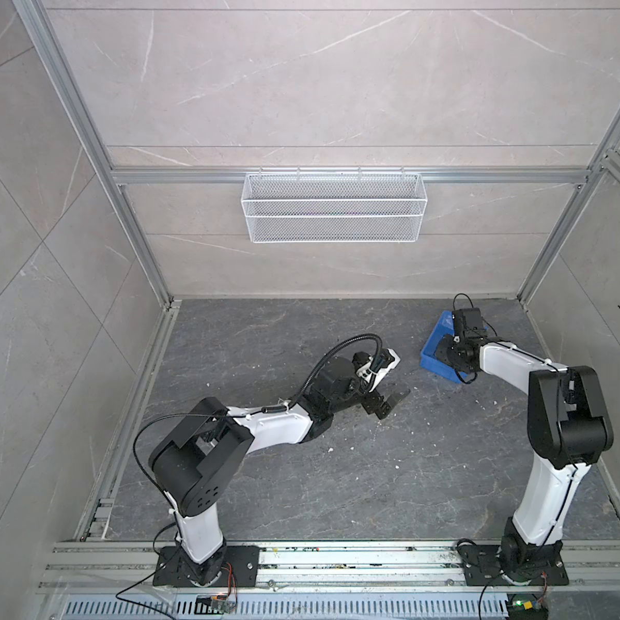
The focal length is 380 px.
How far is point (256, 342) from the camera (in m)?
1.12
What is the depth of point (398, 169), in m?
0.93
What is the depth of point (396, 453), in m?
0.91
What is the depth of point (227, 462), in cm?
48.1
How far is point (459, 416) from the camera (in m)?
0.97
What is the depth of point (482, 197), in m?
1.01
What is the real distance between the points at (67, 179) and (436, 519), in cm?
109.2
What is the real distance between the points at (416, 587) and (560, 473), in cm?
37.9
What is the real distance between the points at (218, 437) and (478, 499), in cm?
62.1
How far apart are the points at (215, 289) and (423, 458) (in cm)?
83.0
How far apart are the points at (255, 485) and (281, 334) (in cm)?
44.7
